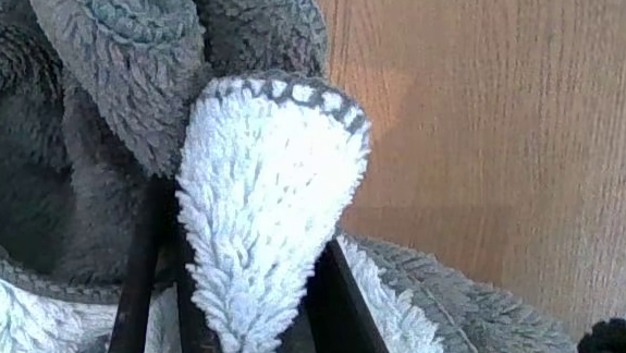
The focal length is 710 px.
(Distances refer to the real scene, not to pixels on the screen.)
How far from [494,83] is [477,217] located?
0.098m

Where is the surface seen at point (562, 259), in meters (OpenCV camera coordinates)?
(0.180, 0.063, 0.572)

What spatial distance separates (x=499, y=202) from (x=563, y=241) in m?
0.062

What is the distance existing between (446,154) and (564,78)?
0.288ft

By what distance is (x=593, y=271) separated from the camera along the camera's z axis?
58.1cm

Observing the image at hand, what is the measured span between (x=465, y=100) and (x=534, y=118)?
0.166 feet

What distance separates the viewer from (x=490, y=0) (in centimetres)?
48.8

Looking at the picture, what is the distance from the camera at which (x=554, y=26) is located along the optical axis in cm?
50.4

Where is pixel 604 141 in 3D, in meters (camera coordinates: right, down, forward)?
(0.195, -0.023, 0.541)

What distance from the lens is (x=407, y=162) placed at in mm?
520

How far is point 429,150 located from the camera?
1.703 ft

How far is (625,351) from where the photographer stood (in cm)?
53.7

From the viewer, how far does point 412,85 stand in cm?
49.9

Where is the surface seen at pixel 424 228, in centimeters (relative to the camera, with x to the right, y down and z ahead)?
(7.7, 3.9, 54.1)

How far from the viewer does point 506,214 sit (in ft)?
1.804

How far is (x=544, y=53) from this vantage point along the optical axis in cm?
51.0
